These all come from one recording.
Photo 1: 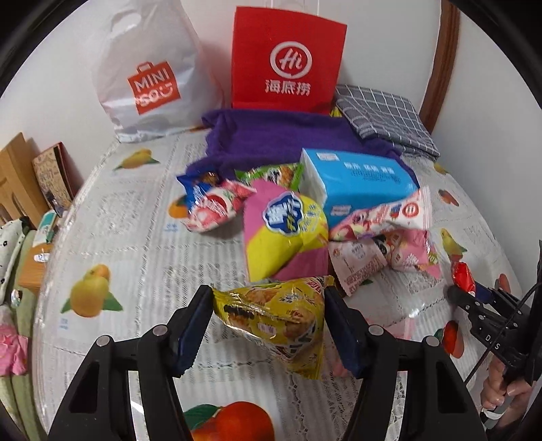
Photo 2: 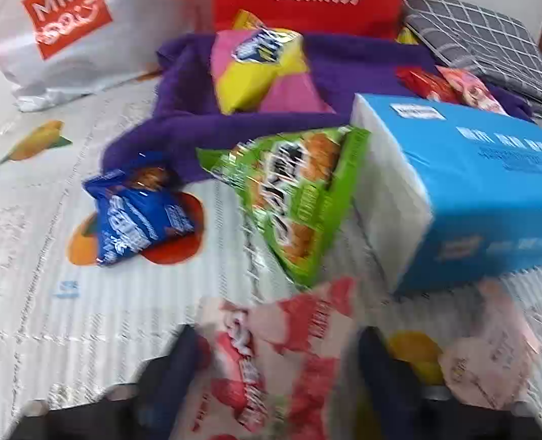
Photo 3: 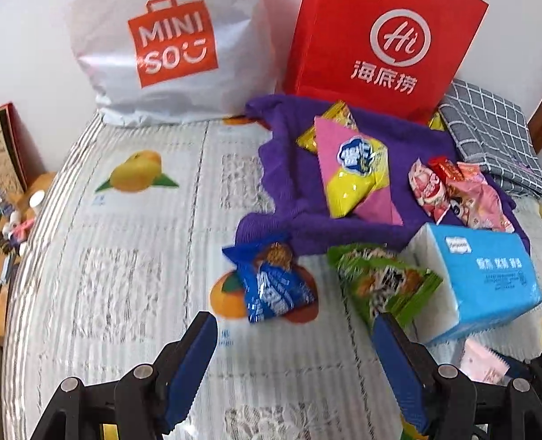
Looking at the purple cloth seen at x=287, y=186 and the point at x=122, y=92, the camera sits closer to the purple cloth seen at x=287, y=186.
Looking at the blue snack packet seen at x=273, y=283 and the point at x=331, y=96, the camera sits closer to the blue snack packet seen at x=273, y=283.
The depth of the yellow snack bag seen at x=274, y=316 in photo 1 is 8 centimetres.
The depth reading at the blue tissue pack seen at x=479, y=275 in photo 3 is 17 centimetres.
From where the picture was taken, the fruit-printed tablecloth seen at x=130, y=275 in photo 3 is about 20 centimetres away.
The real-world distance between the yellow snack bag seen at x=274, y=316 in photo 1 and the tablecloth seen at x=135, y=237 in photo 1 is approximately 19 centimetres.
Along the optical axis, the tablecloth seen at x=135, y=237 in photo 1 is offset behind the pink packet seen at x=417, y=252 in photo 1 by 3 centimetres.
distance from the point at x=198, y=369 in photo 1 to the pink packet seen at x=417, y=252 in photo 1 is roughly 22 centimetres
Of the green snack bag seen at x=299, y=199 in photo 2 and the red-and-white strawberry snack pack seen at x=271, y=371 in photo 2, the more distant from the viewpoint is the green snack bag.
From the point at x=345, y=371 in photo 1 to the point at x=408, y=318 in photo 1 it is 9 centimetres.
